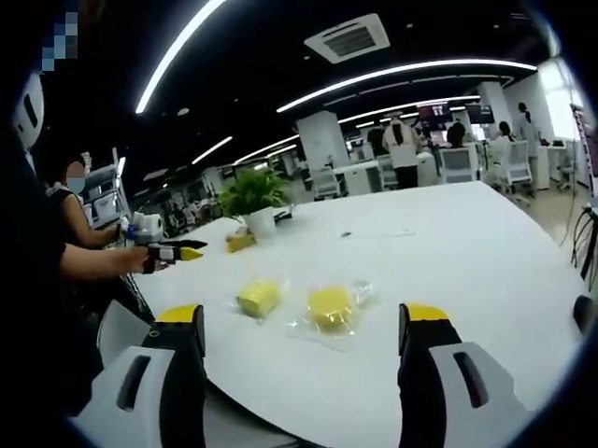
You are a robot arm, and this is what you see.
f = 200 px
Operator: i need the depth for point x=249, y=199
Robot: about 85cm
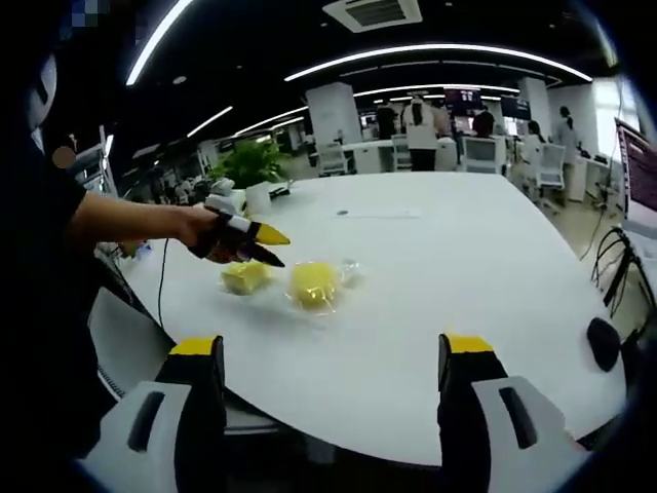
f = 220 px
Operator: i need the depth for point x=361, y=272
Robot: about 42cm
